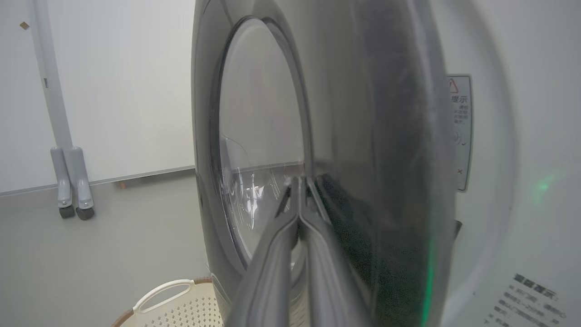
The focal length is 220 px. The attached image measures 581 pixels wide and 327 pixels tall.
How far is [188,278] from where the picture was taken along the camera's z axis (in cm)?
60.0

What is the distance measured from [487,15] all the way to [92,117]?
1.151m

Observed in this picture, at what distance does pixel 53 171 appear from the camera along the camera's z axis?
86.4 cm

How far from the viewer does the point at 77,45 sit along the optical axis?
755mm

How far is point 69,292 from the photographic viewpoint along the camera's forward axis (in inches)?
20.19

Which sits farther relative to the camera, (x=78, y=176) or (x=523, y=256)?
(x=78, y=176)

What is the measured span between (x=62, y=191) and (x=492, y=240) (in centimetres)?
122.2

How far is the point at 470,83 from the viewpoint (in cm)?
12.7

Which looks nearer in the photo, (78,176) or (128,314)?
(128,314)

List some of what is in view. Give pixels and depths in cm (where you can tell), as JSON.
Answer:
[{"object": "door", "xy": [363, 136]}, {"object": "warning sticker", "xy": [459, 131]}, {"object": "castored frame leg", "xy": [81, 175], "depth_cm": 89.2}]

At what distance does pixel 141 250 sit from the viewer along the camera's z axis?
26.37 inches

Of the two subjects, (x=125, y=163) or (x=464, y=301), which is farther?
(x=125, y=163)

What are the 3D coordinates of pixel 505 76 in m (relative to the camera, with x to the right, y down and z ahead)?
(0.112, -0.044, 0.111)

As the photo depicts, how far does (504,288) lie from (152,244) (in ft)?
2.691

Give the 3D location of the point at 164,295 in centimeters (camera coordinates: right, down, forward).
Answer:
(-22.6, 24.2, 40.0)

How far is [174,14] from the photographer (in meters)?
0.851

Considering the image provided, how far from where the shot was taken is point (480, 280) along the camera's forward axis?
13.4cm

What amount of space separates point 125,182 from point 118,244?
0.432 meters
